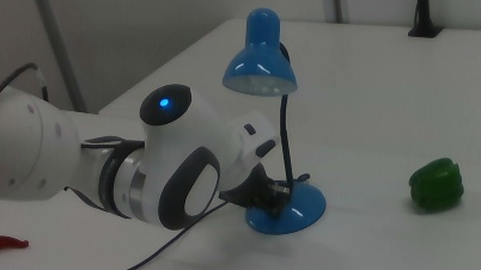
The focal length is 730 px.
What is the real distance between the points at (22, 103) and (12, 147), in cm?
4.8
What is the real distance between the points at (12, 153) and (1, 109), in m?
0.041
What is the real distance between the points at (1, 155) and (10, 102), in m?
0.052
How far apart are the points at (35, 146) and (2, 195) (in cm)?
5.9
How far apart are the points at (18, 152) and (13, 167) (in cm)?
1.6
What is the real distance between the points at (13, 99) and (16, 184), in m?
0.080
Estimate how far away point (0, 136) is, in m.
0.652
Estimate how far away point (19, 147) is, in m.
0.670
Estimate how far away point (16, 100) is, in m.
0.680
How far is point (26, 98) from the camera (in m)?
0.700
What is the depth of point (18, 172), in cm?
67.9
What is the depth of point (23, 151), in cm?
67.4
